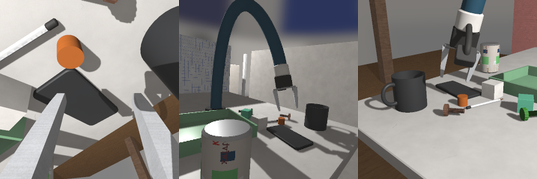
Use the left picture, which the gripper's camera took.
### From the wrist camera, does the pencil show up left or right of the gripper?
Left, as far as I can tell.

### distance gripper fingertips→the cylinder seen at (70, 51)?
2.0 in from the fingertips.

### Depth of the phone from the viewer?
7.7 in, roughly.

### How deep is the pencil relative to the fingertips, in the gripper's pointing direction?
Roughly 1.4 in ahead of the tips.

